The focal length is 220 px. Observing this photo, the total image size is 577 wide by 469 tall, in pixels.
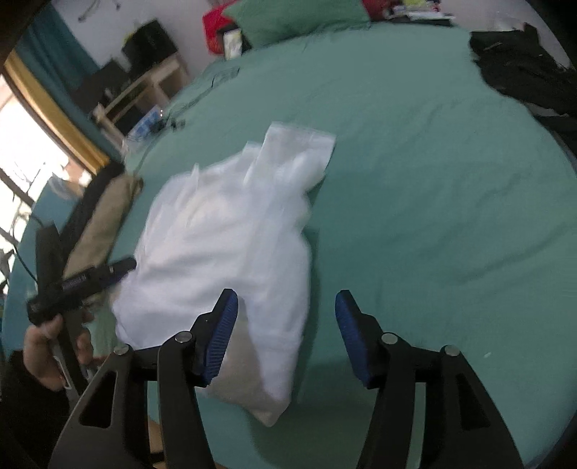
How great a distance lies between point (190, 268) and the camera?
17.0 cm

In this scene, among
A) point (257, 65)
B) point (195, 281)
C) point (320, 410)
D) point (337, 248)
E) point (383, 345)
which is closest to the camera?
point (383, 345)

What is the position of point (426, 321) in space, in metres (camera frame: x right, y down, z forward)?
(0.101, 0.058, 0.131)

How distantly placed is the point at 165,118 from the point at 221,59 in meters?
0.765

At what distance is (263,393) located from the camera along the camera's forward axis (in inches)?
4.61

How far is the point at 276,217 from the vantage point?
0.170 m

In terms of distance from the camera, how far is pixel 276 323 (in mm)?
135

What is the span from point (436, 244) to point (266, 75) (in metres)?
0.605

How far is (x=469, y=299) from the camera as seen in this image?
0.123 metres

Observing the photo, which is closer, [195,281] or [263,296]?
[263,296]

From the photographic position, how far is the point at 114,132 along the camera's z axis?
1.097 meters

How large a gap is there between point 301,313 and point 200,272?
84mm

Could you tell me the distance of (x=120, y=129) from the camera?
130.3cm

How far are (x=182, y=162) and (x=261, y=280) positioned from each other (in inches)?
13.91

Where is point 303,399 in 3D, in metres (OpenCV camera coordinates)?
(0.012, 0.118, 0.136)

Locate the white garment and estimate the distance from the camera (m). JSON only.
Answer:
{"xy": [231, 248], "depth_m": 0.163}

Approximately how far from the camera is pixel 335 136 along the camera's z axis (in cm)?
25.7

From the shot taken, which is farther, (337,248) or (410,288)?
(337,248)
